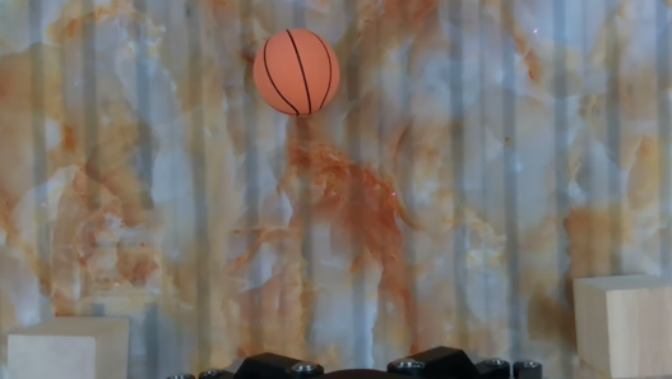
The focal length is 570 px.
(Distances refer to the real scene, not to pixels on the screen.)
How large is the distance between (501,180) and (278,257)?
0.18 m

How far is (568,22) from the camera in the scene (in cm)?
44.3

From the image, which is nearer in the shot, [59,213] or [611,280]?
[611,280]

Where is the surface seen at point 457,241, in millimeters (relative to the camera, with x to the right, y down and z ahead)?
(95, 41, 444)

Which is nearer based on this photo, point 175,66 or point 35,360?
point 35,360

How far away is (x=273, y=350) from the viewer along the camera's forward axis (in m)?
0.45

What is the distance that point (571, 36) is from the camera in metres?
0.44

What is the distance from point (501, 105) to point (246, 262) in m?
0.23

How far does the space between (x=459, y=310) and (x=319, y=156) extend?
0.534ft

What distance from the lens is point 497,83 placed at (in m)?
0.44

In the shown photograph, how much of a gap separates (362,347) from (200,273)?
139 millimetres

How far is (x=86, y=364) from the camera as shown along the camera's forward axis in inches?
15.34

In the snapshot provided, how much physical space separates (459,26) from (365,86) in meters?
0.09

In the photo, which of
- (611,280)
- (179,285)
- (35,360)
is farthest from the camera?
(179,285)

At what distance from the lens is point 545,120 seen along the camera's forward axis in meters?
0.44

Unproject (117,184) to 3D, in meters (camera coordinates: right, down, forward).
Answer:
(-0.167, -0.004, 0.451)

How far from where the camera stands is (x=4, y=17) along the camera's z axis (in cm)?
45.5

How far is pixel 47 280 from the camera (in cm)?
45.2

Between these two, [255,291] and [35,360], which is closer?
[35,360]

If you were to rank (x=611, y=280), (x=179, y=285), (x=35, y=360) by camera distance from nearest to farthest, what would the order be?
(x=35, y=360) < (x=611, y=280) < (x=179, y=285)

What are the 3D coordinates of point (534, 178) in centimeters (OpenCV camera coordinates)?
(15.5, -0.9, 44.3)

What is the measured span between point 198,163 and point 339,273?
0.14m

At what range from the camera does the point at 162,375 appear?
1.475 ft
